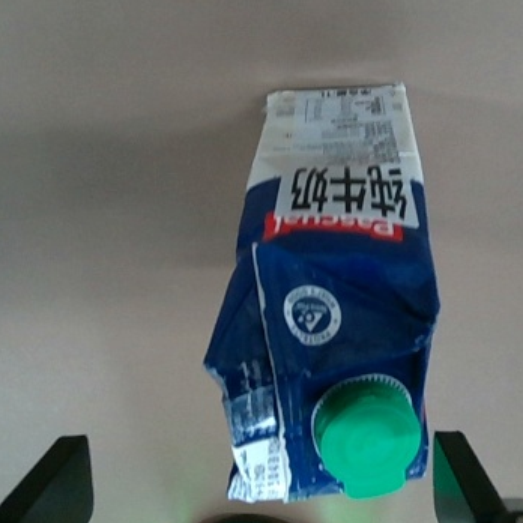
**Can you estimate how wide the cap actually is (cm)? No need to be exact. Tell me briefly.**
roughly 3 centimetres

